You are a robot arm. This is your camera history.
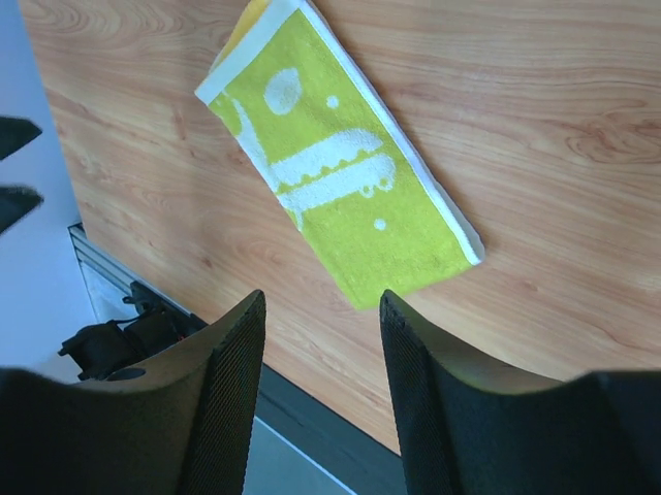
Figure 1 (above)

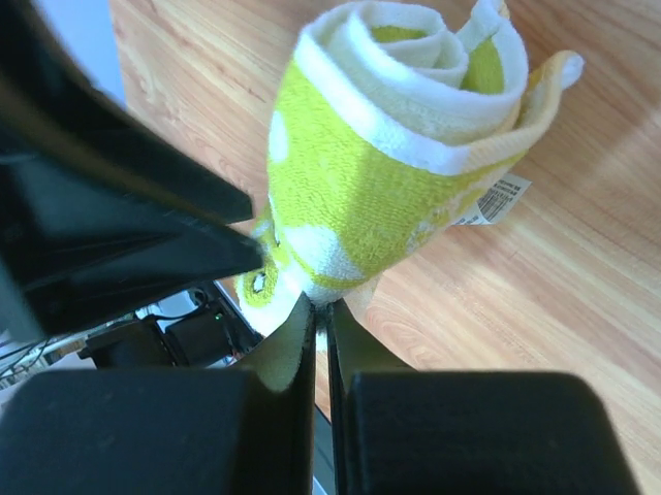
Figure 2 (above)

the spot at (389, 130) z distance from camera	88 millimetres.
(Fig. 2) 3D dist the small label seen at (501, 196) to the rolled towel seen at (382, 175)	83 millimetres.
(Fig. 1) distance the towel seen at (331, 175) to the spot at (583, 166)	168 millimetres.
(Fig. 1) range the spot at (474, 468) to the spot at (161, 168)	493 millimetres.
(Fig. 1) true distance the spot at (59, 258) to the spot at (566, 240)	842 millimetres.
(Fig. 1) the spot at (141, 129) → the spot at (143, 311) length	295 millimetres.
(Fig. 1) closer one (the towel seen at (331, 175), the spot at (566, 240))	The spot at (566, 240).
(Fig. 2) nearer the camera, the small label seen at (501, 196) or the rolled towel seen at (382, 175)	The rolled towel.
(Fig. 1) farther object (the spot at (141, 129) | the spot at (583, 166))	The spot at (141, 129).
